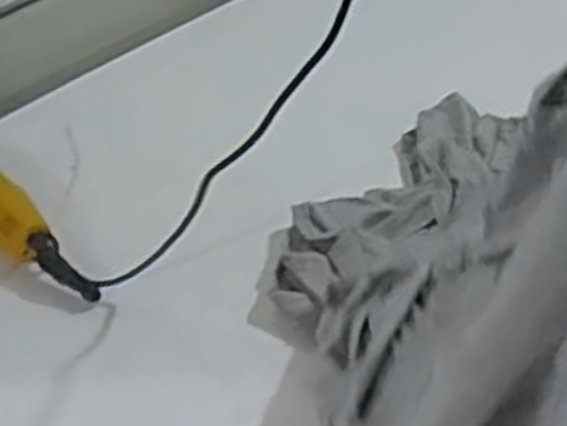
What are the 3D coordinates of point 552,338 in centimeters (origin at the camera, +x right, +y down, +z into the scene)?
(22.5, 10.6, 79.3)

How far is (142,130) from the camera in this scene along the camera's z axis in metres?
1.164

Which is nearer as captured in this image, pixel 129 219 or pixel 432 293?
pixel 432 293

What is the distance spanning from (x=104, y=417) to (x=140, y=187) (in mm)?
303

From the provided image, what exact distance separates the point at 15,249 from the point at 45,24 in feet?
1.899

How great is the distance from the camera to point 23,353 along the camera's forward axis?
957 mm

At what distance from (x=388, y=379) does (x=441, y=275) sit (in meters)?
0.112

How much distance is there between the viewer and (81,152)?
1.161 m

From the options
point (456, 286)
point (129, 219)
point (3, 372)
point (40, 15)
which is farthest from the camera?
point (40, 15)

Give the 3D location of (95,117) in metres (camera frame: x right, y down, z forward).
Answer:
(-0.223, -0.115, 1.187)

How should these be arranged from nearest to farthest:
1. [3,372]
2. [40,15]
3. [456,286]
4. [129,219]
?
[456,286] < [3,372] < [129,219] < [40,15]

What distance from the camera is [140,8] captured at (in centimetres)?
156.8

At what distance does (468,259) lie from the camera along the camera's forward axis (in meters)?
0.714

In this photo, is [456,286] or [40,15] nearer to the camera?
[456,286]

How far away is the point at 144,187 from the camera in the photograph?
43.65 inches

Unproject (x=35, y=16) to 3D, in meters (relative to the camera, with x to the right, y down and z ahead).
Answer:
(-0.364, -0.290, 1.475)

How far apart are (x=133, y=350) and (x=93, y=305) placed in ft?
0.223

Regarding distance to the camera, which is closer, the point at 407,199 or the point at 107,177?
the point at 407,199

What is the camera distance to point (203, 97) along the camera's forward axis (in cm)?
116.6

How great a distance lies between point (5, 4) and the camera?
1442 mm

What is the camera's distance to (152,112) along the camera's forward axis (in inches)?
46.30

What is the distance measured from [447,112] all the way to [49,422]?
0.526 meters

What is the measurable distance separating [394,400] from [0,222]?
55.0 centimetres
